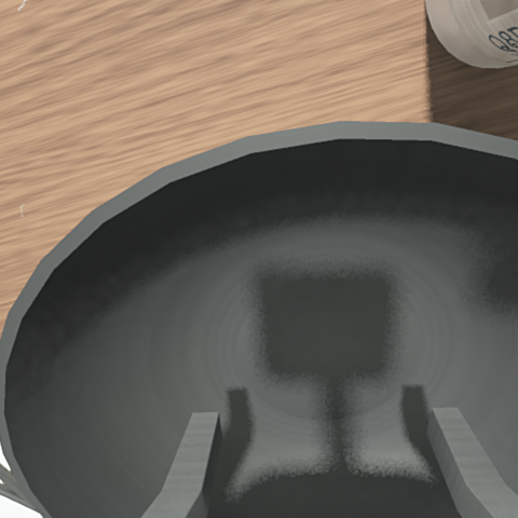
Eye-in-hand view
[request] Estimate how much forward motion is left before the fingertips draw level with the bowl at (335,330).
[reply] Roughly 1.5 inches
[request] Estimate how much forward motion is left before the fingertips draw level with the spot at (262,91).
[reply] Roughly 1.7 inches
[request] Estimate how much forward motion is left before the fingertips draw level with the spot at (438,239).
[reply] Roughly 1.0 inches
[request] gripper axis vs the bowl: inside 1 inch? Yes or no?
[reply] Yes
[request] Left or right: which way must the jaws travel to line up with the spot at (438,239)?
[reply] Right
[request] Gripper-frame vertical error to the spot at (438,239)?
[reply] 2.2 inches up
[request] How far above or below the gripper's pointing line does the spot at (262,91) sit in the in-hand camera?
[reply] 4.0 inches up
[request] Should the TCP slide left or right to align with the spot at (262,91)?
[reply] Left
